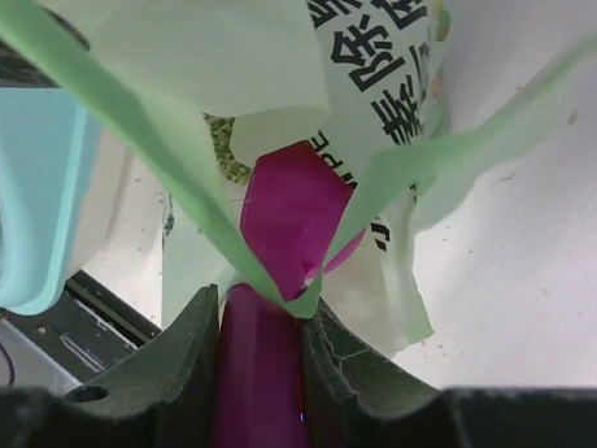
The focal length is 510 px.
Question: Estimate depth: point 33,95. Answer in inches.
Answer: 12.9 inches

Question: How far is point 493,75 from me, looking through this camera (inches)?
Answer: 12.9 inches

Question: I want to know how far point 487,185 is from the camera. Answer in inches.
Answer: 13.8 inches

Question: Depth comparison between point 60,173 and point 475,37: which is farther?
Answer: Point 60,173

Question: Point 338,177 vs point 527,88: is the first one nearer the camera?
Answer: Yes

